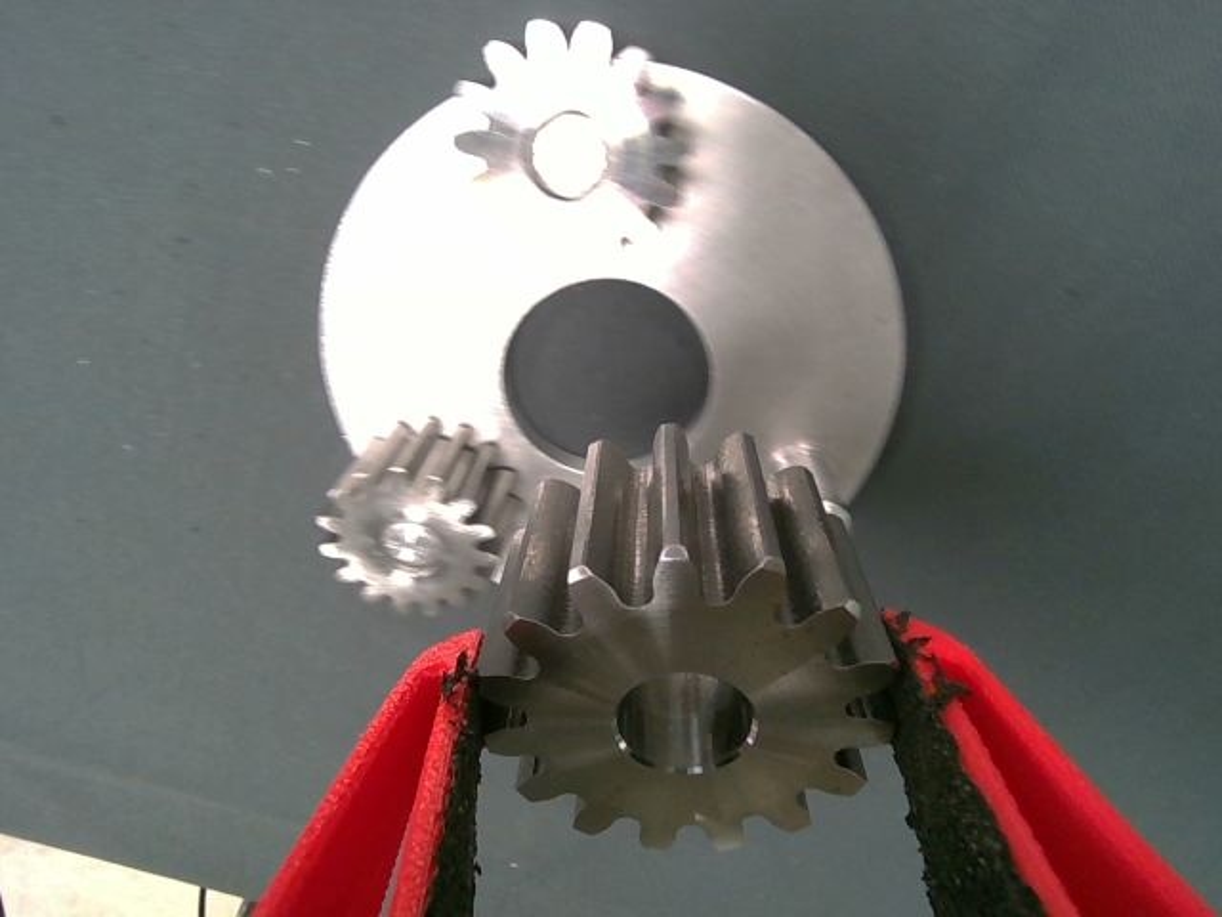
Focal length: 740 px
If things can only be pushed leftward in the camera's view, which of the larger gear seen at <684, 660> or the smaller gear seen at <422, 505> should be pushed to widen the gap between them?

The smaller gear.

If the larger gear seen at <684, 660> and the smaller gear seen at <422, 505> were towed in a line straight toward the camera, would the smaller gear seen at <422, 505> be in front?

No.

If this image had been mistakenly mirrored left-to-right, on which side of the larger gear seen at <684, 660> would the smaller gear seen at <422, 505> appear, left or right?

Right.

